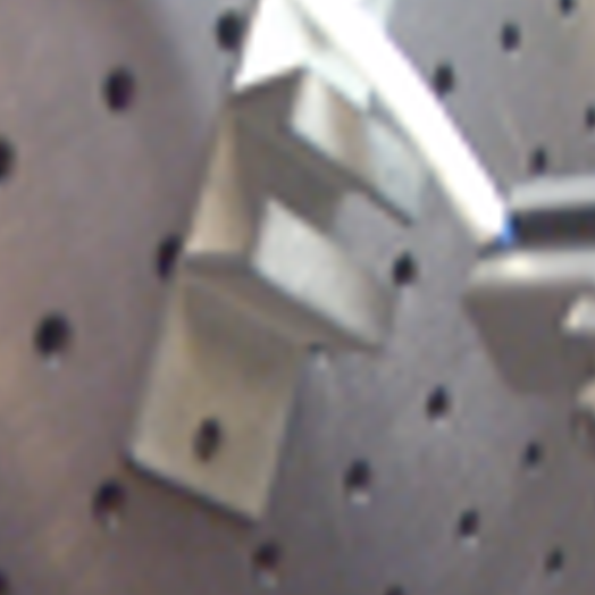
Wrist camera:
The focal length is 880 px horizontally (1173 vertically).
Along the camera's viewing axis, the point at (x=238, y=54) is 6.4 inches out.
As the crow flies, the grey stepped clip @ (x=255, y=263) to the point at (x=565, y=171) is 4.4 inches.
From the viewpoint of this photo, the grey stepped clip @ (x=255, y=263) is 5.3 inches away.
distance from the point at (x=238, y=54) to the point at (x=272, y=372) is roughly 1.8 inches
